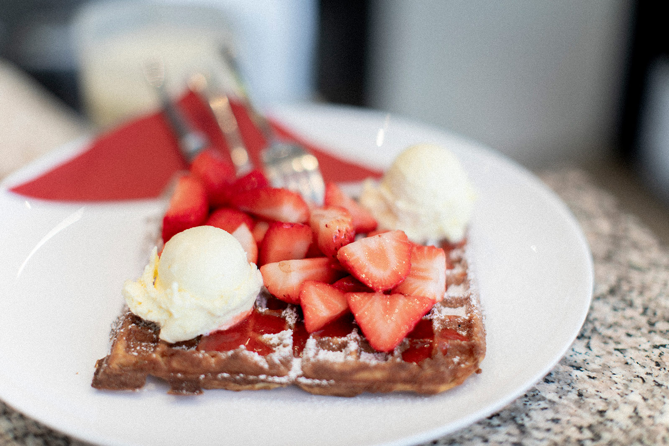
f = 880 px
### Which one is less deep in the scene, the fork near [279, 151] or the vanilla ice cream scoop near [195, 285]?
It looks like the vanilla ice cream scoop is nearer.

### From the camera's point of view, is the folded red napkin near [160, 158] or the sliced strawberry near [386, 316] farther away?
The farther one is the folded red napkin.

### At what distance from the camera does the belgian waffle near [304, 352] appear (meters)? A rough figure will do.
The camera is 0.32 m from the belgian waffle near [304, 352].

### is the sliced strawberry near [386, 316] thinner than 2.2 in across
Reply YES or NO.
YES

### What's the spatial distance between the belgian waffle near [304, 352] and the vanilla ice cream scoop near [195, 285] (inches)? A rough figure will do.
About 2 in apart.

